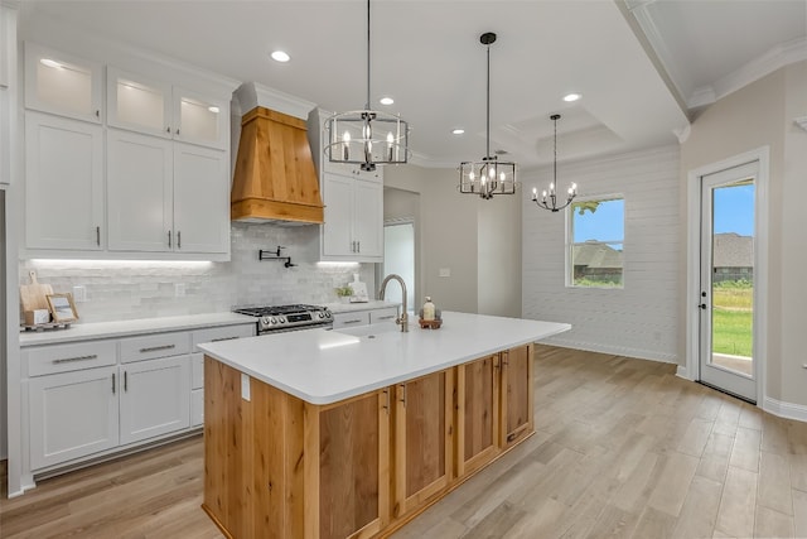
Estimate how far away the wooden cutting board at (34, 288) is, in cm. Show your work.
Opposite edges: (33, 270), (33, 310)
Actual span ≈ 27.4 cm
Span in the image = 310 - 270 = 40 px
Focal length ≈ 400 px
Distance = focal length · actual span / span in the image = 400 · 27.4 / 40 = 274.0 cm
